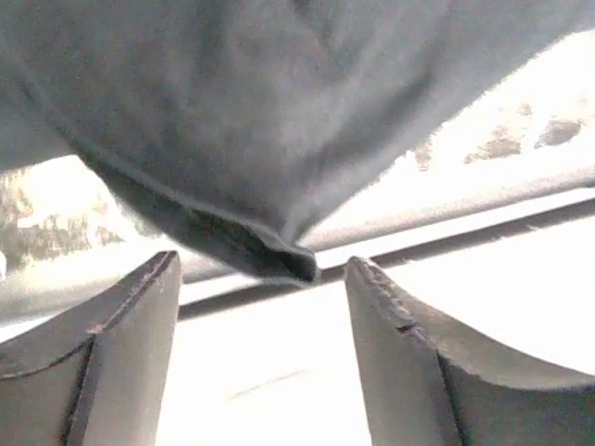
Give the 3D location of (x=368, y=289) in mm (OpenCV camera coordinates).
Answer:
(17, 16, 128)

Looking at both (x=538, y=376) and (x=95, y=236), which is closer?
(x=538, y=376)

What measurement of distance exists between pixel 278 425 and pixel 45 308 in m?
0.137

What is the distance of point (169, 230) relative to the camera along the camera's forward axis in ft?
0.619

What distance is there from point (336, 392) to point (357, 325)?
14.2cm

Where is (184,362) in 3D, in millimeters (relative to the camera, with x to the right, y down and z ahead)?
(-51, 62, 231)

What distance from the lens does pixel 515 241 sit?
25.1cm

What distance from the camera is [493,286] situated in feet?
0.864

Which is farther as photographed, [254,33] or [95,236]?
[95,236]

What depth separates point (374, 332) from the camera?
11.9 cm

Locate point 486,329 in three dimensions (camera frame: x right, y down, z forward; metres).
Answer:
(0.099, 0.056, 0.279)

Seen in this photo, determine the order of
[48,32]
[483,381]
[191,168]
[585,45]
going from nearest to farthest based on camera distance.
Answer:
[483,381], [48,32], [191,168], [585,45]

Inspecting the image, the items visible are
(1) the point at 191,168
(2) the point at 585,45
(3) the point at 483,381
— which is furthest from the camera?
(2) the point at 585,45

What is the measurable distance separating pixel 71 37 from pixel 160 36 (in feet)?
0.086

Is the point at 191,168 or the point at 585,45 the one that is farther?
the point at 585,45

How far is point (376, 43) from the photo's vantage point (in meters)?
0.177

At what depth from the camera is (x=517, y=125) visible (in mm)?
215

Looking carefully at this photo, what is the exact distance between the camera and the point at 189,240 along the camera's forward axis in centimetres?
18.1

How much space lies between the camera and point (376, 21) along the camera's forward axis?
0.567ft

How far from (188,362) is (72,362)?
16.6cm

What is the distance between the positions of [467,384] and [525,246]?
20.8cm

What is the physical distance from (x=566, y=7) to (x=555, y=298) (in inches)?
6.09

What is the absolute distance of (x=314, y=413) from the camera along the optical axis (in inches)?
10.90
